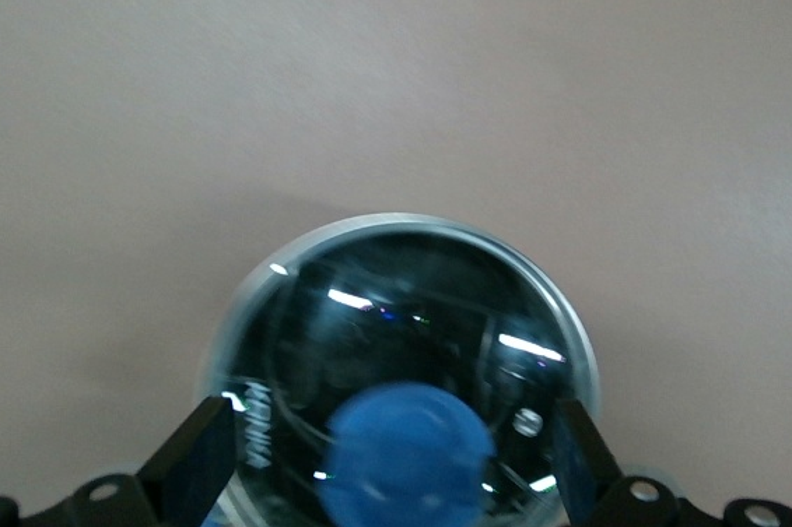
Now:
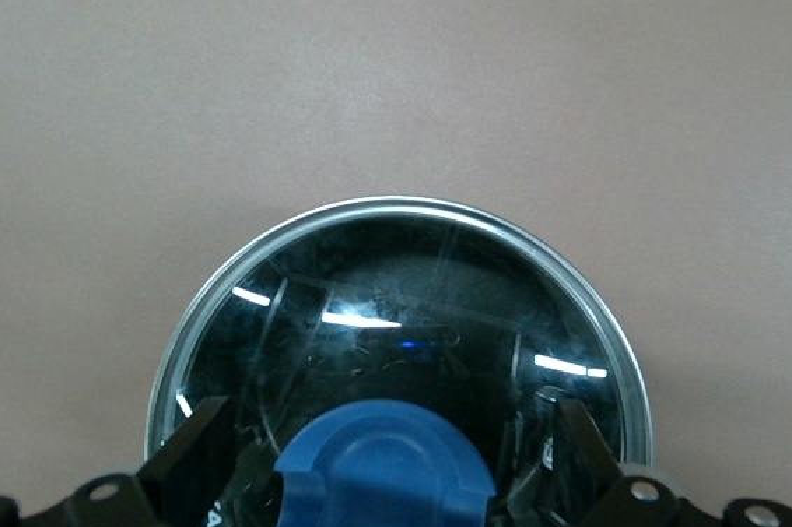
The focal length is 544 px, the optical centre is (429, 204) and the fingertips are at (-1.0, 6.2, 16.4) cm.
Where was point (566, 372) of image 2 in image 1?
[529, 352]
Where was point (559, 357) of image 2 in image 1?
[523, 338]
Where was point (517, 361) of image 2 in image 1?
[489, 340]
